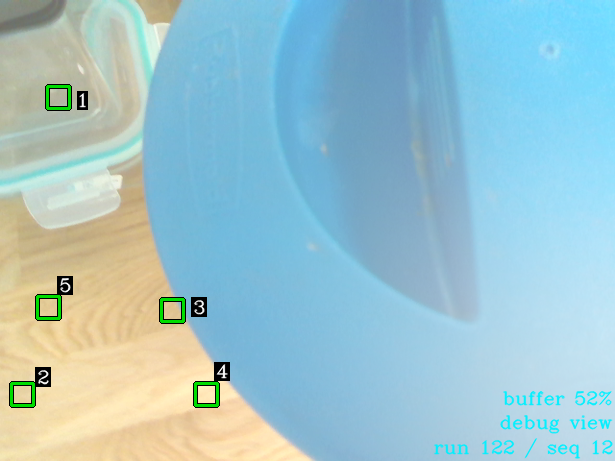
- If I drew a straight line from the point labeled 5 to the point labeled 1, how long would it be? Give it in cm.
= 13.1
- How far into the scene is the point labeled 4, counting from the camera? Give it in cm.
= 35.2
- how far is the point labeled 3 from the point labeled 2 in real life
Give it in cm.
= 10.0
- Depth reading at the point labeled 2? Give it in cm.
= 35.4
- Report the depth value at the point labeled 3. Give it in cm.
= 36.8
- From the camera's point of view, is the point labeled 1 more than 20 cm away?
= Yes
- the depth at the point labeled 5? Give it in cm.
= 37.1
